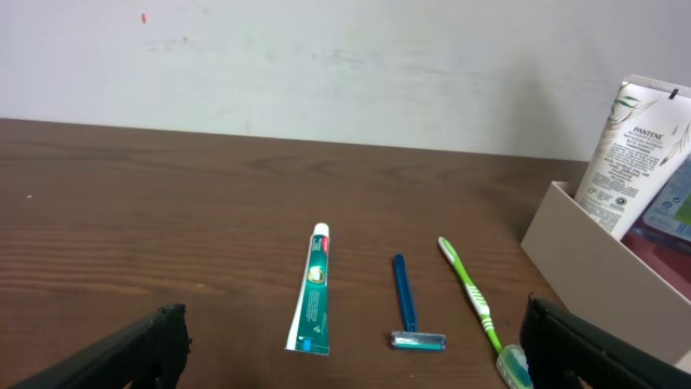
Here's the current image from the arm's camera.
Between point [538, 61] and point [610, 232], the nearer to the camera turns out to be point [610, 232].
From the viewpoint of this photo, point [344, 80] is 56.1 cm away.
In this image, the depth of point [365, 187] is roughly 50.0 cm.
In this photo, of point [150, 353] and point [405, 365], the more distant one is point [405, 365].
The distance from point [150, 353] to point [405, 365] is 23.3 cm.
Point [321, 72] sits 55.1 cm from the camera.
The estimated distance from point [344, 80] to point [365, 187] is 18.5 cm.
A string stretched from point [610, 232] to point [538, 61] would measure 38.4 cm.
